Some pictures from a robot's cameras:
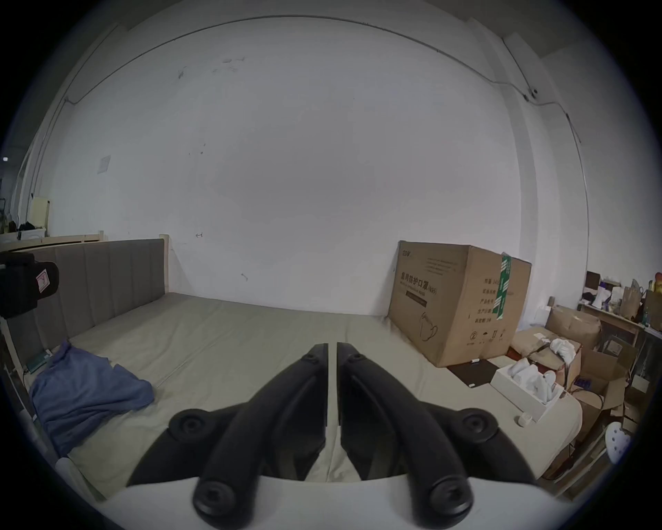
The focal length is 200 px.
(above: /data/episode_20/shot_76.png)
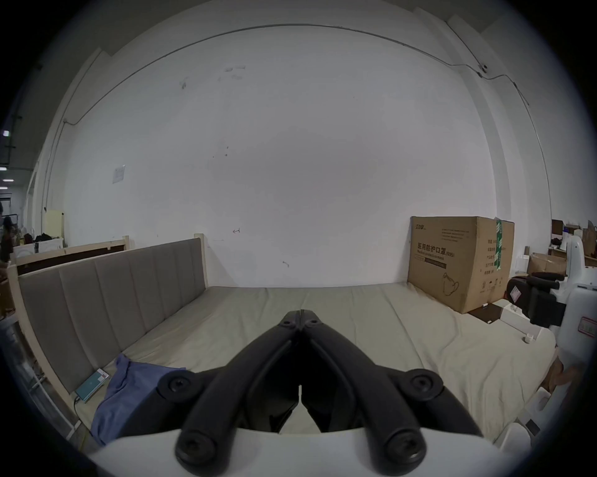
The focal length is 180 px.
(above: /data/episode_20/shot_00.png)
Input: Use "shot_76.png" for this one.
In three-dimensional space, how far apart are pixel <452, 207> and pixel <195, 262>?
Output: About 175.8 centimeters
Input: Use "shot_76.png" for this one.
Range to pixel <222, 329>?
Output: About 74.8 centimeters
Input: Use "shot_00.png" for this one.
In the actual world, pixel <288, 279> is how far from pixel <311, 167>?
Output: About 76.6 centimeters
